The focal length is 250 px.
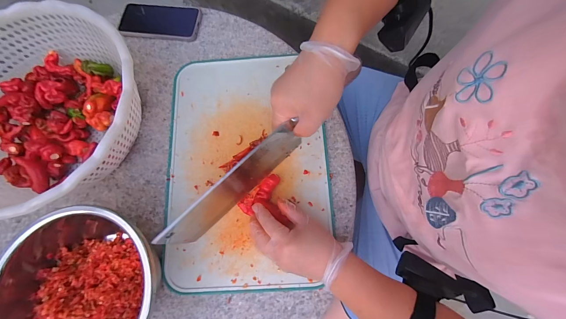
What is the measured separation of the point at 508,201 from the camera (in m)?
0.181

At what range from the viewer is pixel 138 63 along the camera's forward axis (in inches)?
19.54

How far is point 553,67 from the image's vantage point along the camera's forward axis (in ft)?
0.507

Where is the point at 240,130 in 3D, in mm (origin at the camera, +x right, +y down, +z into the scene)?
(-76, -52, 445)

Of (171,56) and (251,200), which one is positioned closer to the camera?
(251,200)

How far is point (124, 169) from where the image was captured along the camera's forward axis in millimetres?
441

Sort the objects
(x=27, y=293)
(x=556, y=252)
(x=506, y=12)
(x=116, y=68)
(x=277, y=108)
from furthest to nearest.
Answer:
(x=116, y=68) → (x=27, y=293) → (x=277, y=108) → (x=506, y=12) → (x=556, y=252)

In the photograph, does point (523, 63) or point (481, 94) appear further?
point (481, 94)

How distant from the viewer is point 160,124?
0.462 metres

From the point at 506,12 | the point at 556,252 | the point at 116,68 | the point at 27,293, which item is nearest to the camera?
the point at 556,252

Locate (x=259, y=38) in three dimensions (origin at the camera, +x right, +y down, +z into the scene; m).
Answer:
(-0.046, -0.243, 0.502)

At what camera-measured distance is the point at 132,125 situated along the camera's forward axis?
1.317 feet

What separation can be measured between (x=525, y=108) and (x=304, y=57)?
0.186 m

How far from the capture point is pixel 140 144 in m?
0.452

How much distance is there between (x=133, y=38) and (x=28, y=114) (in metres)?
0.229

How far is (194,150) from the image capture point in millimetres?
440

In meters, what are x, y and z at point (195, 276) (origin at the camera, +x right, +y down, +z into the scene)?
(-0.134, 0.179, 0.385)

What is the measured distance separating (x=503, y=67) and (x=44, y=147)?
0.589 metres

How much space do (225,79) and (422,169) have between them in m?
0.364

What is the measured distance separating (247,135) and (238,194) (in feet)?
0.364

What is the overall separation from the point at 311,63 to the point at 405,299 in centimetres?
28.7

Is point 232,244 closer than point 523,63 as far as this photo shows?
No

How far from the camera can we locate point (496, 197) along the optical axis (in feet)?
0.617
